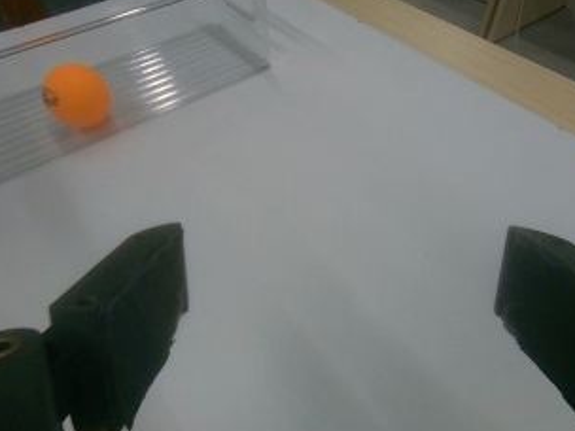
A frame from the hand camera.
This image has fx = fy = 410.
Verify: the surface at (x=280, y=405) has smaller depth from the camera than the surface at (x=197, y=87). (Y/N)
Y.

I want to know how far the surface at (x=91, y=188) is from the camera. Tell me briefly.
It's 25.8 centimetres away.

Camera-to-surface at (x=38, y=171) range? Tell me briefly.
Estimated at 27.0 centimetres.

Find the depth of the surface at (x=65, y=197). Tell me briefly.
About 25.4 centimetres.

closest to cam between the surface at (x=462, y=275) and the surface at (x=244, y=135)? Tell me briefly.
Should be the surface at (x=462, y=275).

